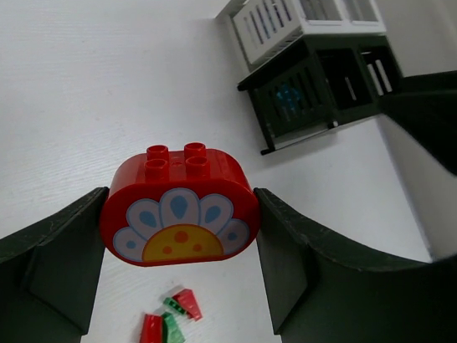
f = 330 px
end effector tip to the large red lego located at <180, 207> distance (mm): 28
